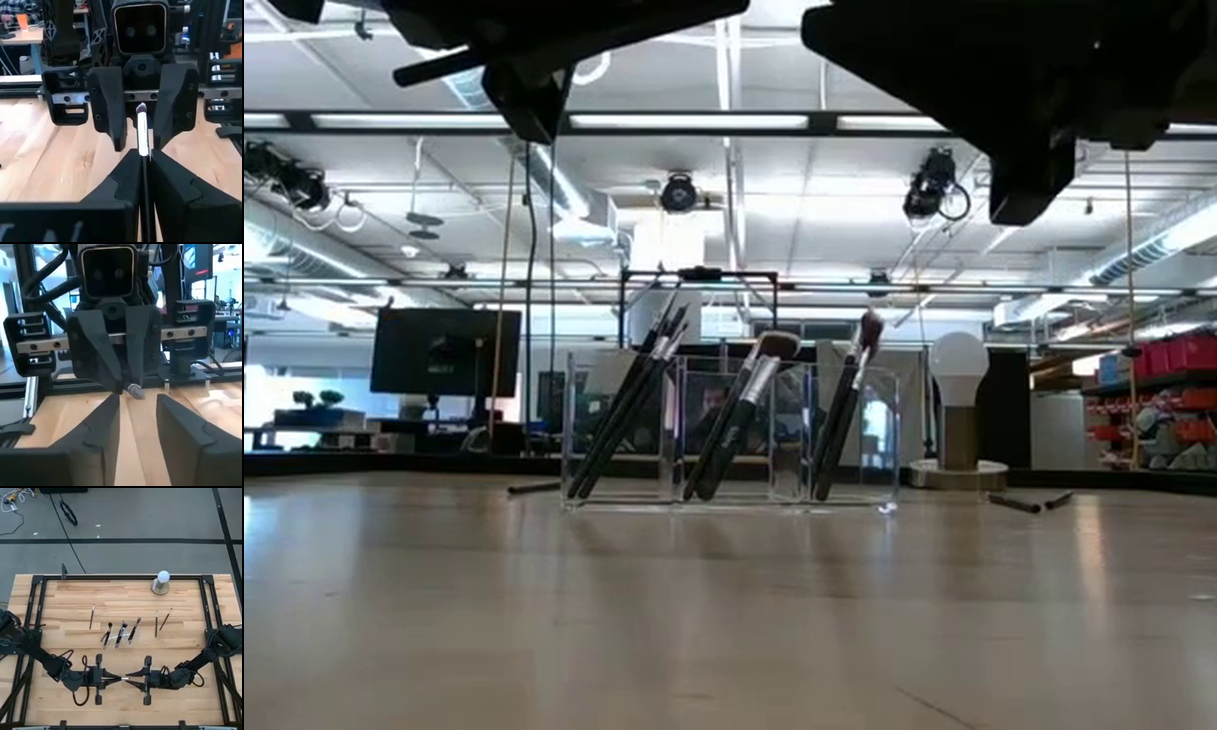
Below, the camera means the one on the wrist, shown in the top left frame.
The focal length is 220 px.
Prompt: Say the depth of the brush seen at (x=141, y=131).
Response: Roughly 11.8 centimeters.

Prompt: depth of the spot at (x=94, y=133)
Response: Roughly 42.4 centimeters.

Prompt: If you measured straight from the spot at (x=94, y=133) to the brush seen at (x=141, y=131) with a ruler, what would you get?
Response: Roughly 31.2 centimeters.

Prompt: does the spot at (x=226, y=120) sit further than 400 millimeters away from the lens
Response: No.

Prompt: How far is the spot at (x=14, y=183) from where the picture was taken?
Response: Roughly 32.0 centimeters.

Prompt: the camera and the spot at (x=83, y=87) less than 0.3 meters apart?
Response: Yes.

